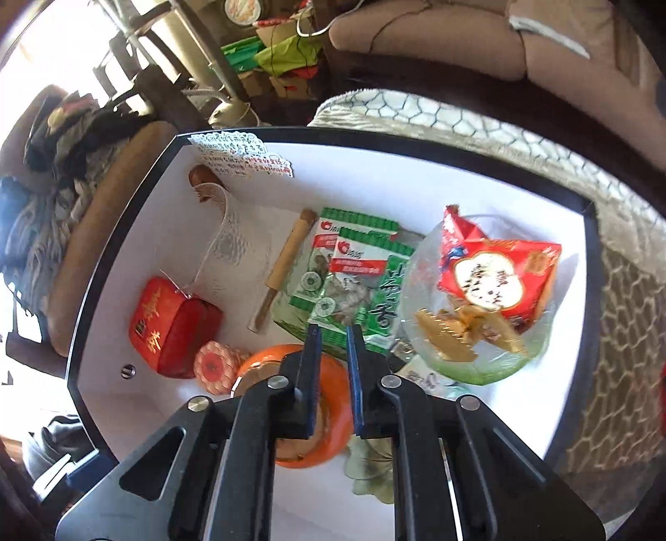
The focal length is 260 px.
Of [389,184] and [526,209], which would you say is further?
[389,184]

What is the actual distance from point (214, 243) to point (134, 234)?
0.088 m

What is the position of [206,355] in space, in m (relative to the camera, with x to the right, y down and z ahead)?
(-0.097, 0.068, 0.176)

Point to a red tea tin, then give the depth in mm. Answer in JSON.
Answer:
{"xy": [167, 325], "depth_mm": 168}

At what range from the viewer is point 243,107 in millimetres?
766

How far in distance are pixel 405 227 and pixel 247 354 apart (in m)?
0.163

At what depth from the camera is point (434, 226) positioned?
0.160 m

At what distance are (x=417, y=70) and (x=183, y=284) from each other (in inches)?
33.38

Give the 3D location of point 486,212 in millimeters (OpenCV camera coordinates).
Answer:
(83, -30, 117)

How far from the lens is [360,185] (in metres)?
0.162

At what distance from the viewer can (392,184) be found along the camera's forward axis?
0.145 metres

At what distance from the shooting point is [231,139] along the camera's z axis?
0.169 meters

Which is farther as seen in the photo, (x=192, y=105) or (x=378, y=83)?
(x=378, y=83)

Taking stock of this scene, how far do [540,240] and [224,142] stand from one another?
228 millimetres

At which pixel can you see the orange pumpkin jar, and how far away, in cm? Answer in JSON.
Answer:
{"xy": [333, 400], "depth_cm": 13.0}

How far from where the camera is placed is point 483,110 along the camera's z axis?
591 millimetres

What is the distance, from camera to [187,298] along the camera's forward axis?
0.180m

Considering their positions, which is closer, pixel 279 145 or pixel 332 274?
pixel 279 145

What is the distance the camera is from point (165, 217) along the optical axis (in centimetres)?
19.6
